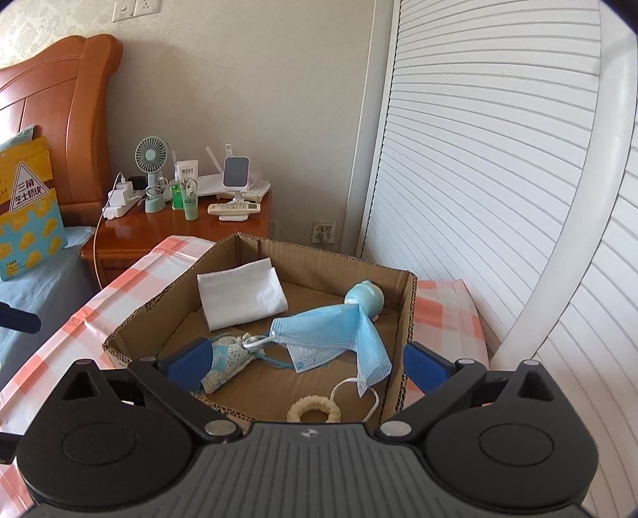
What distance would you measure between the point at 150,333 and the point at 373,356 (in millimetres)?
228

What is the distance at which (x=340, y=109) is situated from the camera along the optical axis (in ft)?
2.793

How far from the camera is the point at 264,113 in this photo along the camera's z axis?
0.838 meters

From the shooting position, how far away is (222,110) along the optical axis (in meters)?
0.812

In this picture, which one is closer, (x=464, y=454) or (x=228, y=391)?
(x=464, y=454)

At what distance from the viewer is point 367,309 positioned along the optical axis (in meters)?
0.344

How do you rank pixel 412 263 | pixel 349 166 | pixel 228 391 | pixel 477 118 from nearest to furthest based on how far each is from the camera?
pixel 228 391, pixel 477 118, pixel 412 263, pixel 349 166

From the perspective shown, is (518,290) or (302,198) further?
(302,198)

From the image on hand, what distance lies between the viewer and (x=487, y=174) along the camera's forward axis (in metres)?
0.401

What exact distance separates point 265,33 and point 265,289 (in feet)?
2.706

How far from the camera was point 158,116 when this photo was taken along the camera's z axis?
77.7 cm

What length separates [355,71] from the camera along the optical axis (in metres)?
0.779

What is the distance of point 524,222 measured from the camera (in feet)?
1.078

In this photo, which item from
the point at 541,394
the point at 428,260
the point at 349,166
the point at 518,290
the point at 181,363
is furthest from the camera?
the point at 349,166

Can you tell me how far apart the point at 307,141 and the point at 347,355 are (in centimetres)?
79.2

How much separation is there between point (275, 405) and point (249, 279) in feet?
0.519

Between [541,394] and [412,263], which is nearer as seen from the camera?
[541,394]

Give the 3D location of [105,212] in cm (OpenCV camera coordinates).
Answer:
(-59.2, -17.7, 69.8)

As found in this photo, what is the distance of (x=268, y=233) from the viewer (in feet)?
2.351

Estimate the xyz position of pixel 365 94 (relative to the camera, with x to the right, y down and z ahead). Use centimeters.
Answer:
(17.9, -57.2, 81.3)

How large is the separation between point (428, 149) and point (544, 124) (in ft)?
1.116

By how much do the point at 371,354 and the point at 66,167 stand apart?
0.943m

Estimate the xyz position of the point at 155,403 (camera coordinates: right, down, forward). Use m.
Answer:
(-0.042, 0.036, 0.068)
